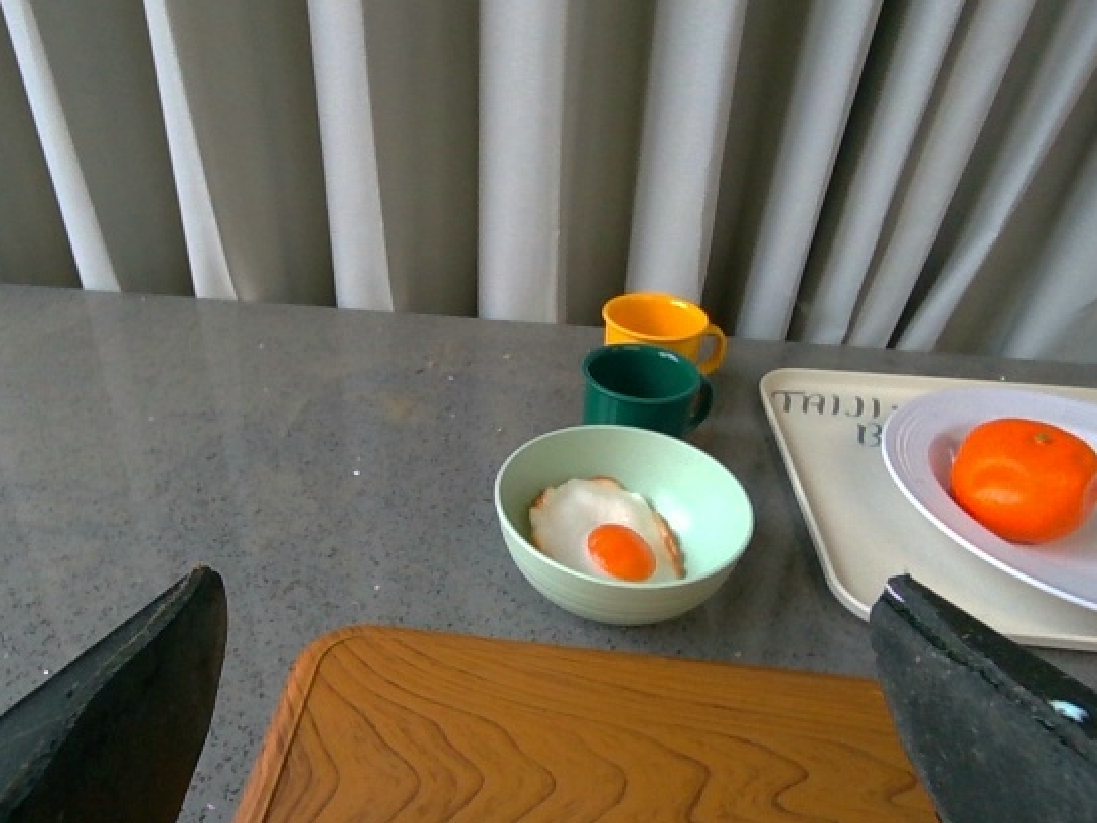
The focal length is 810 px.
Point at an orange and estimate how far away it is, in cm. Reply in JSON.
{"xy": [1023, 475], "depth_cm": 44.2}
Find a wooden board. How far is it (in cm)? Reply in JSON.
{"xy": [433, 763], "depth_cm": 32.8}
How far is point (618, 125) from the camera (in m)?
0.641
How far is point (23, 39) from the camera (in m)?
0.610
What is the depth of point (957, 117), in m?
0.568
